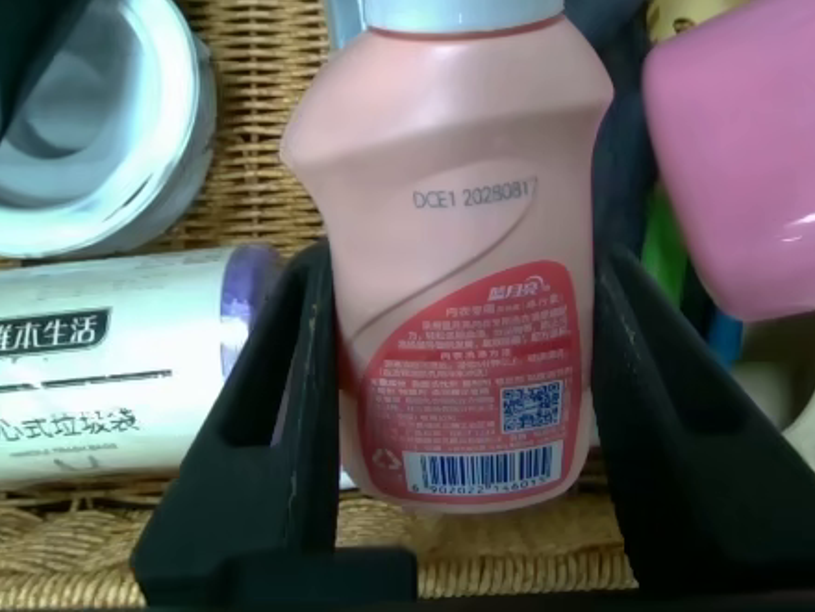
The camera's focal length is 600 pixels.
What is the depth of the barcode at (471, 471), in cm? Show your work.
True size ≈ 2.6 cm
Edge pixels: (407, 476), (560, 465)
Size in the image = √((560 - 407)² + (476 - 465)²) = 153 px
Depth = focal length × true size / size in the image = 600 × 2.6 / 153 = 10.2 cm
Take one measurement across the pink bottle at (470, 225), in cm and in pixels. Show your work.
True size ≈ 4.3 cm
Edge pixels: (324, 215), (590, 234)
Size in the image = √((590 - 324)² + (234 - 215)²) = 267 px
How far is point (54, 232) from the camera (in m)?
0.183
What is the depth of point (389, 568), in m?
0.063
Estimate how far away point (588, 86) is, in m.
0.088
